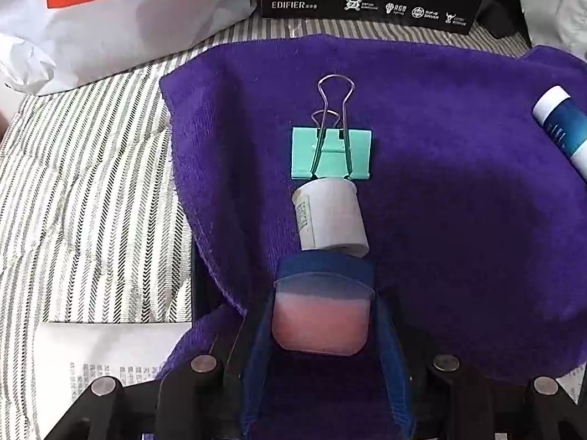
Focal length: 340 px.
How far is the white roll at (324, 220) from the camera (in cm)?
14.6
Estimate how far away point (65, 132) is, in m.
0.190
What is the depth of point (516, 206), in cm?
18.7
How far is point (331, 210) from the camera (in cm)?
14.2
